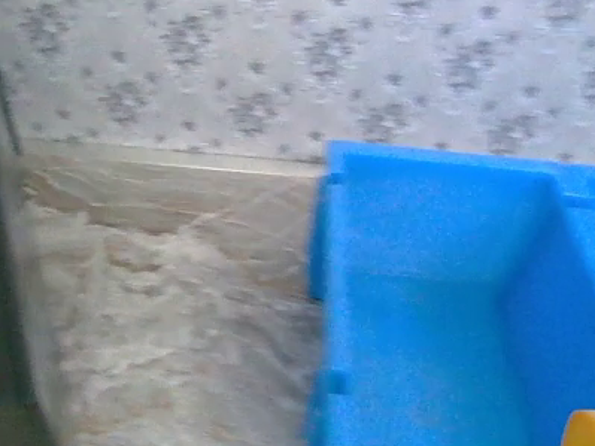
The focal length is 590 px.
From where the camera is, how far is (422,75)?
49.5 centimetres

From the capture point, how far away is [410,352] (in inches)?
15.76

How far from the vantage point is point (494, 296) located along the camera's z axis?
1.449 feet

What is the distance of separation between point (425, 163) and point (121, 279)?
0.228 metres

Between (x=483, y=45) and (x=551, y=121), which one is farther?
(x=551, y=121)

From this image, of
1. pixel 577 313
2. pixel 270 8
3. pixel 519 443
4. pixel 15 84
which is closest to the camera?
pixel 577 313

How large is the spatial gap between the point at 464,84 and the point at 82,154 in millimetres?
337

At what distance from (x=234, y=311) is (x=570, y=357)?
212 millimetres

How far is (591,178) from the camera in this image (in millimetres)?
377

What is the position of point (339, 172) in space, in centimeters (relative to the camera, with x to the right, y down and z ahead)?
(2.5, -3.1, 35.8)

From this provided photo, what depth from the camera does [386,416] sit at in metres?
0.365

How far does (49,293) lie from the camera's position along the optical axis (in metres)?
0.404

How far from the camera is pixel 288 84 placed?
0.501 metres

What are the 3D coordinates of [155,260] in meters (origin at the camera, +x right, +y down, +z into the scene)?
(-0.107, 0.028, 0.436)

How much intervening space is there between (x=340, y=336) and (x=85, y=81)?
350 mm

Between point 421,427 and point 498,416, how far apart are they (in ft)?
0.170

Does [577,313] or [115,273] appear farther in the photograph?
[115,273]

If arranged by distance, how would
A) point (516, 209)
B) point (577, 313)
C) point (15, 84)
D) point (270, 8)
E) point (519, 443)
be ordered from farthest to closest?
point (15, 84), point (270, 8), point (516, 209), point (519, 443), point (577, 313)

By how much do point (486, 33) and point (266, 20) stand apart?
0.570ft

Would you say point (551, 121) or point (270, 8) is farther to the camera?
point (551, 121)

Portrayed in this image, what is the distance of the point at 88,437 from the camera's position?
33.6 centimetres

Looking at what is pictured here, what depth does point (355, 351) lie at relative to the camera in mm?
395

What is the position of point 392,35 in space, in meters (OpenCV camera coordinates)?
(0.075, -0.149, 0.470)
